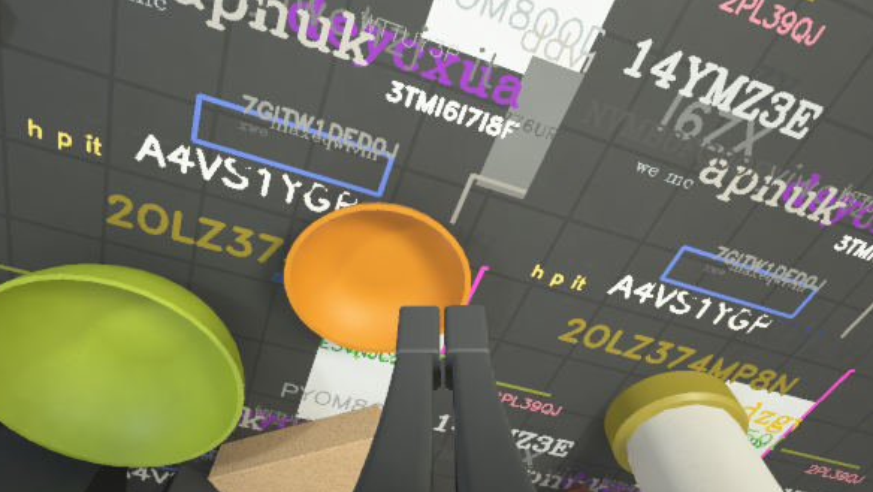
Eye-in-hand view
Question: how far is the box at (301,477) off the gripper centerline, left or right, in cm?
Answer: Left 9.1 cm.

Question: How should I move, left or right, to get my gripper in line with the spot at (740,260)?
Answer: Right.

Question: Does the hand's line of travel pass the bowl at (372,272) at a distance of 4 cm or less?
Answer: Nope.

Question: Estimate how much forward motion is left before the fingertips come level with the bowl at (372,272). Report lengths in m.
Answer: Around 0.125 m.

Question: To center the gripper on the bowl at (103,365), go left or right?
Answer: Left.

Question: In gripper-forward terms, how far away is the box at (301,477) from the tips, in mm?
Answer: Around 98 mm.

